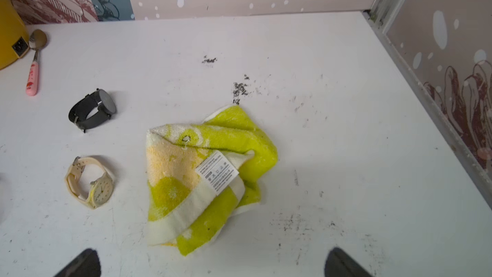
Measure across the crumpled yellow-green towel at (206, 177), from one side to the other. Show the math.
Real size ≈ 10.6 cm
Opposite edges: (191, 124), (221, 228)
Size in pixels = √((221 - 191)² + (228 - 124)²) = 108 px
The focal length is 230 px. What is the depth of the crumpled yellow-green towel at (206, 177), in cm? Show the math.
Depth = focal length × real size / size in pixels = 230 × 10.6 / 108 = 22.6 cm
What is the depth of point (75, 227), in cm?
27.6
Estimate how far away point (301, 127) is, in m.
0.345
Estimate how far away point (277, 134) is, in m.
0.340
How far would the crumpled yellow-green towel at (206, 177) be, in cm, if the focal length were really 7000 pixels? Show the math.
Depth = focal length × real size / size in pixels = 7000 × 10.6 / 108 = 687.0 cm
